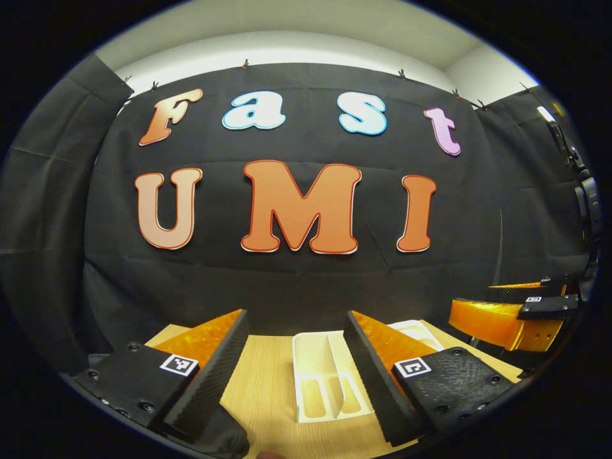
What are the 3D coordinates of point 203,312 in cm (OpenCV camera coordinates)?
(-40.4, 37.4, 67.0)

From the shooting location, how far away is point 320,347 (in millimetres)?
449

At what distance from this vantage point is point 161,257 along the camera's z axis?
62.3 cm

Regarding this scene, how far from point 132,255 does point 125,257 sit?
56mm

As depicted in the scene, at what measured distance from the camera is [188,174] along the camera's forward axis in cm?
60.9

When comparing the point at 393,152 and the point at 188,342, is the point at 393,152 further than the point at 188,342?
Yes

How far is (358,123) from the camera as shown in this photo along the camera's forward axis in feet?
2.039

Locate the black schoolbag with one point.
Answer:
(226, 440)

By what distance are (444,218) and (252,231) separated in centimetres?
73.1

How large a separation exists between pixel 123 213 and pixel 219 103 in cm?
64.2

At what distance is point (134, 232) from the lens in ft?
1.989

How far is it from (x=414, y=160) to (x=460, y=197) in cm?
29.1

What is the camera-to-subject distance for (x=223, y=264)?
2.114ft

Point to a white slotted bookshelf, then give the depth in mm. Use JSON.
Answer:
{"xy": [328, 382], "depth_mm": 412}

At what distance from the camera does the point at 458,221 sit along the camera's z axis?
2.261 ft

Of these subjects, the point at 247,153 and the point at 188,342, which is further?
the point at 247,153

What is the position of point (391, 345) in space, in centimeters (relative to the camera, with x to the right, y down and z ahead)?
(4.6, 6.9, 8.5)

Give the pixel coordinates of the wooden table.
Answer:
(264,395)

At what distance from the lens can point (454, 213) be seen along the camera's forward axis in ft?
2.254
